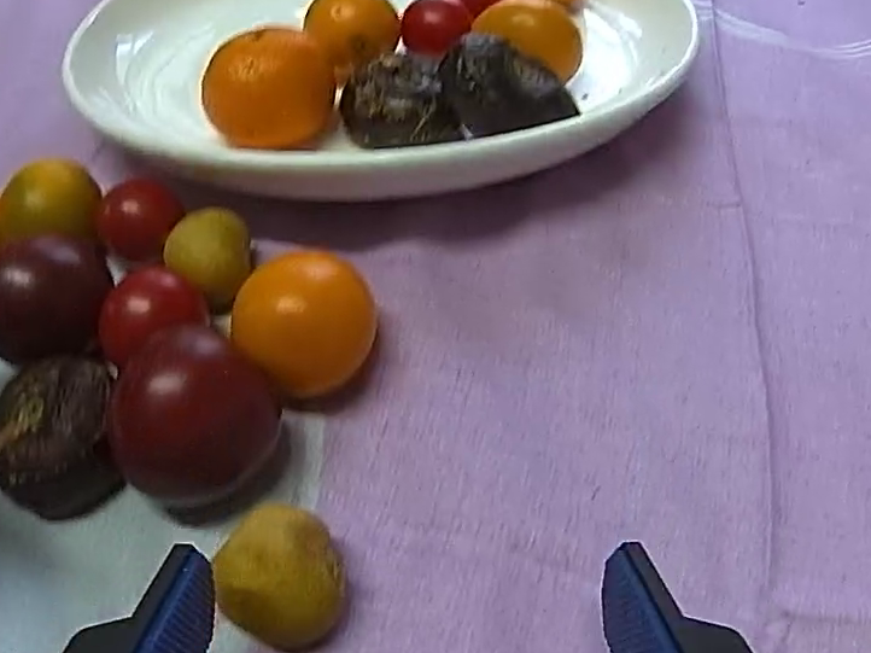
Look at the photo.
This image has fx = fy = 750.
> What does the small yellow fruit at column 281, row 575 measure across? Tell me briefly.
Approximately 0.027 m.
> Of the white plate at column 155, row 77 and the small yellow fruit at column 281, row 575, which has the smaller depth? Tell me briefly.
That's the small yellow fruit.
